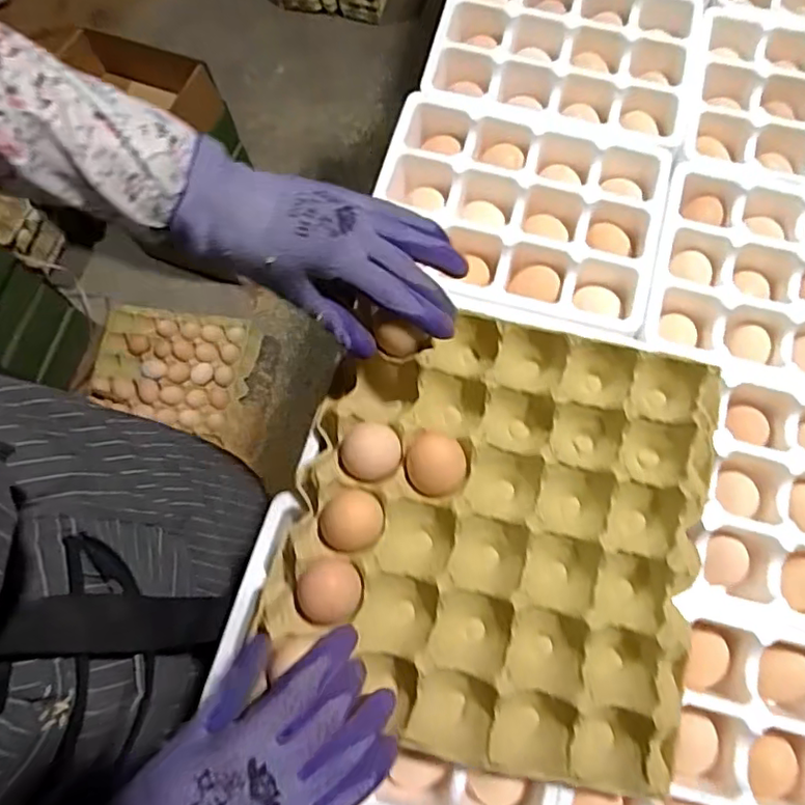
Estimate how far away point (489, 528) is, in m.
0.390
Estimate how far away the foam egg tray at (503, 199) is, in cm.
53.0
